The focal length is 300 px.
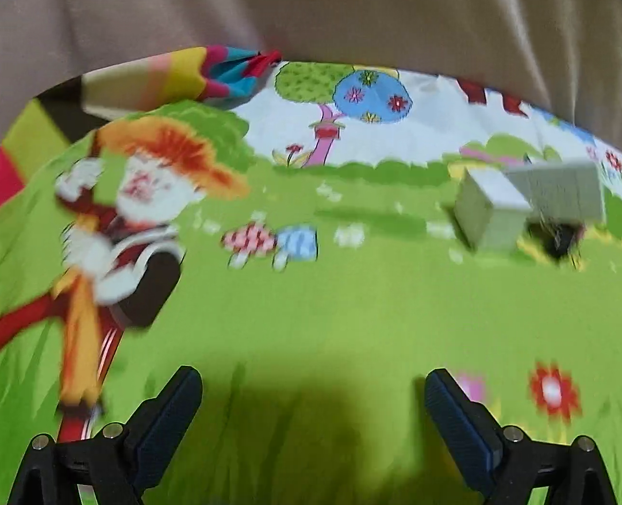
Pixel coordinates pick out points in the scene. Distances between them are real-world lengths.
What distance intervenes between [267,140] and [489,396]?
0.29 meters

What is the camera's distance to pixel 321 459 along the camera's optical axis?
9.4 centimetres

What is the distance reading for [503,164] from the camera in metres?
0.27

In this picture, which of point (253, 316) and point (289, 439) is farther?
point (253, 316)

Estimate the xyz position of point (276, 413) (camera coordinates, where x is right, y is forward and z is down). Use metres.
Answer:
(-0.015, 0.109, 0.066)

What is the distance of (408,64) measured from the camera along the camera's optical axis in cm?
31.7

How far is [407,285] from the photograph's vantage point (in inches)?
6.12

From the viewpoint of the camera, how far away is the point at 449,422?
80mm

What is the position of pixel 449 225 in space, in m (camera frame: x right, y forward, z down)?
(0.097, 0.193, -0.021)

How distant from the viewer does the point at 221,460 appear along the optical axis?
0.308ft

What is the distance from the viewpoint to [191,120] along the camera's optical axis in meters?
0.24

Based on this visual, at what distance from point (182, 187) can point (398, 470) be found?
0.721ft

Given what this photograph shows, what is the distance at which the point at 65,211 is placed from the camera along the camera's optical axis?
5.23 inches

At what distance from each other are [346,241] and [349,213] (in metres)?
0.03

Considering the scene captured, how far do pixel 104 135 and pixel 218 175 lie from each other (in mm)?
102

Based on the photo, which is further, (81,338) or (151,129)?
(151,129)

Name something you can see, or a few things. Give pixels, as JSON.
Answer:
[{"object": "beige curtain", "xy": [365, 8]}]

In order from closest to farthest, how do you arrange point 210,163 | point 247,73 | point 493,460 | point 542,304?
1. point 493,460
2. point 542,304
3. point 210,163
4. point 247,73
